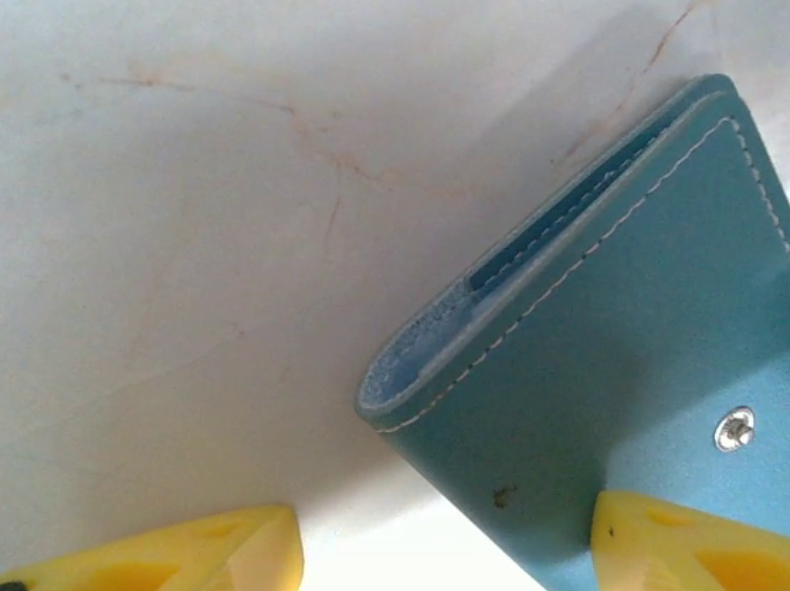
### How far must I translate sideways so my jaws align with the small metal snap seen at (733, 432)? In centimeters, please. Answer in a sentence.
Compared with the fingertips, the small metal snap seen at (733, 432) sits off to the side by 5.2 cm to the right.

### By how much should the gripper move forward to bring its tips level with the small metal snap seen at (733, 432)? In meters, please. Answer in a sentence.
Along where the gripper points, the separation between its tips and the small metal snap seen at (733, 432) is 0.010 m.

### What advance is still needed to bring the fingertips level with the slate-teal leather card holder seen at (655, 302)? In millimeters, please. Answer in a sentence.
Depth-wise, along the approach, the slate-teal leather card holder seen at (655, 302) lies in front of the fingers by 6 mm.

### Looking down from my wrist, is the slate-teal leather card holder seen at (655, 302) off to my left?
Nope.

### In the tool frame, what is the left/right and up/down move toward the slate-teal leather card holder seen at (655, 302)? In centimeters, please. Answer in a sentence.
It's 3.2 cm to the right and 3.8 cm up in the gripper's frame.

